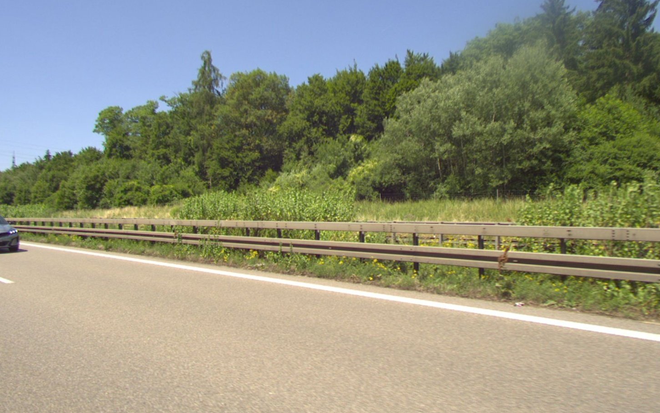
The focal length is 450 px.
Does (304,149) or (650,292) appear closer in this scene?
(650,292)

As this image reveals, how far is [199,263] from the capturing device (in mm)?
12349

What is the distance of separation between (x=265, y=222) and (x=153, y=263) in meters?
3.65

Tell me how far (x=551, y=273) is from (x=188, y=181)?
7615 centimetres

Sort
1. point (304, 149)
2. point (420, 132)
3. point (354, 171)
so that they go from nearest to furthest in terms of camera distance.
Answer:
1. point (420, 132)
2. point (354, 171)
3. point (304, 149)

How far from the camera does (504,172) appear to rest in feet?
120

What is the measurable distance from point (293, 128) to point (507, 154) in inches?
1759

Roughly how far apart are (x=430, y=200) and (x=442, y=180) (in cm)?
207

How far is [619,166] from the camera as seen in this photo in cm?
3170

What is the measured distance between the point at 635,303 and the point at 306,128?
71.1 meters

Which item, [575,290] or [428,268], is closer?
[575,290]

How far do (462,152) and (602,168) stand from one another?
10911 millimetres

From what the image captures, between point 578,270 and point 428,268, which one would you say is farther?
point 428,268

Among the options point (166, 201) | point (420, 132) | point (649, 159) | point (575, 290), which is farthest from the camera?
point (166, 201)

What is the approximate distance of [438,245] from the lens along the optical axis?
9874mm

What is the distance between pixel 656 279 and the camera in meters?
6.18

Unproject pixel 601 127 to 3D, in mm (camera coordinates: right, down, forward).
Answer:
(19883, -5665, 34064)

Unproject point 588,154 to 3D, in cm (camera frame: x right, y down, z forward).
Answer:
(1844, -362, 3322)

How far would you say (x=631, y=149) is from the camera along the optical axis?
31.6 metres

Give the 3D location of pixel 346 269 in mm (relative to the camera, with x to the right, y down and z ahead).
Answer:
(335, 1271, 9526)

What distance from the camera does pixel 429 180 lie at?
40.0m

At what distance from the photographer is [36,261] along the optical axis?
45.4ft

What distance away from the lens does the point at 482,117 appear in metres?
37.2
